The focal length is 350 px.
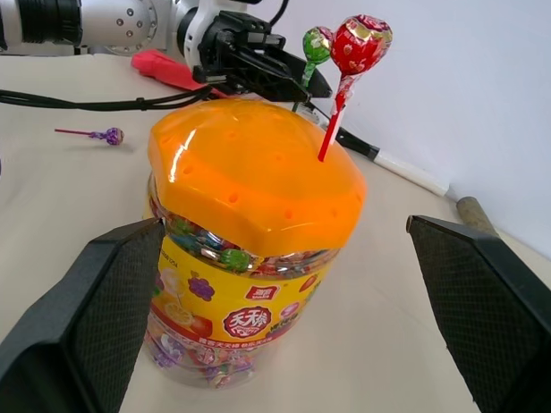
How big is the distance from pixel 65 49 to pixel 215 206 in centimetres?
26.2

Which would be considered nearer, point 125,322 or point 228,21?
point 125,322

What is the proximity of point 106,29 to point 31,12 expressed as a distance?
2.10 inches

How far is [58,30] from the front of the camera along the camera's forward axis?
0.902 ft

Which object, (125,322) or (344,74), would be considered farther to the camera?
(344,74)

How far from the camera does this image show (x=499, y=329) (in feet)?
0.212

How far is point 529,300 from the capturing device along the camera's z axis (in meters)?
0.061

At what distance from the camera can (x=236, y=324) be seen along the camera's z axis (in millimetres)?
215

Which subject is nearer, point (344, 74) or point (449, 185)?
point (344, 74)

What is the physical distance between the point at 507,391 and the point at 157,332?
236 mm

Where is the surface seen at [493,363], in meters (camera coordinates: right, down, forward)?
(0.041, 0.029, 0.066)

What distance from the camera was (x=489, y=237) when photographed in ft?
0.250

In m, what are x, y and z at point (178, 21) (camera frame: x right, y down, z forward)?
(-0.089, -0.169, 0.319)

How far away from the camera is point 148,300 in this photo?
88 millimetres

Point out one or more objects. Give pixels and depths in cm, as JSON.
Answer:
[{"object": "jar", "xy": [251, 286], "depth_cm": 19.3}]

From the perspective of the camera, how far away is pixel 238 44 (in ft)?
0.965

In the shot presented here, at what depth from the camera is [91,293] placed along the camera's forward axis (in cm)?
6.1

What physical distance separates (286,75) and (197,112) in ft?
0.289
